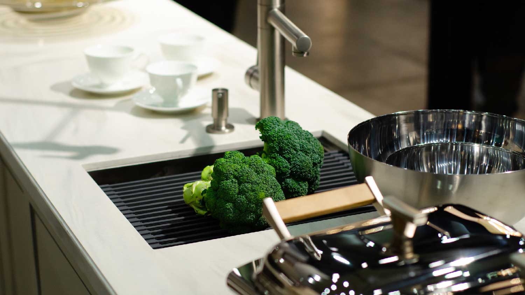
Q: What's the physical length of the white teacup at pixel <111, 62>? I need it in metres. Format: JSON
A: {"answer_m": 0.12}
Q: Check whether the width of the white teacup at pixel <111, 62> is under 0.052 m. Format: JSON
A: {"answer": false}
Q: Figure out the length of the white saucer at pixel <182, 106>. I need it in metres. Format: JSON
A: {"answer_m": 0.15}
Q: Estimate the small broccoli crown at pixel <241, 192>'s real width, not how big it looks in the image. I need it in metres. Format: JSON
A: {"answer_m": 0.11}
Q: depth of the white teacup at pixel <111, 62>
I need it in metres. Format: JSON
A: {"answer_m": 1.98}
